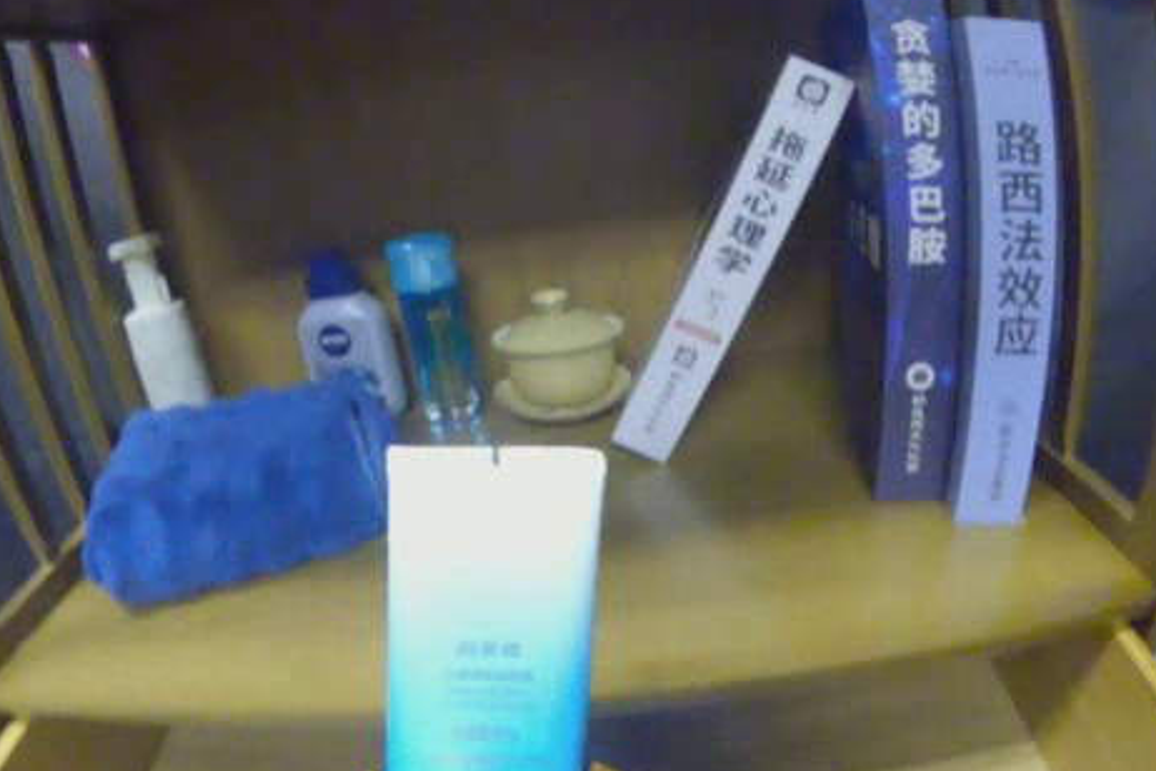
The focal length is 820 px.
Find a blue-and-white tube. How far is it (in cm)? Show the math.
Location: (491, 694)
Endpoints: (383, 708), (586, 711)
Apparent size = sqrt((586 - 383)^2 + (711 - 708)^2) = 203 px
Physical size: about 3.4 cm
Depth = focal length * physical size / apparent size = 820 * 3.4 / 203 = 13.7 cm
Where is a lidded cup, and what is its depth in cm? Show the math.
Location: (561, 351)
Endpoints: (489, 357), (621, 357)
Apparent size = 621 - 489 = 132 px
Physical size: about 8.1 cm
Depth = focal length * physical size / apparent size = 820 * 8.1 / 132 = 50.3 cm
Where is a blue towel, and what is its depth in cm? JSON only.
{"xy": [236, 491], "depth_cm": 38.0}
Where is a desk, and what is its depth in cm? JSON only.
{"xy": [821, 579], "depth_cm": 32.9}
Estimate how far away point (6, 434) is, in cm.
37.6
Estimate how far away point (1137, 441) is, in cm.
67.0
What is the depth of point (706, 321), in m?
0.40
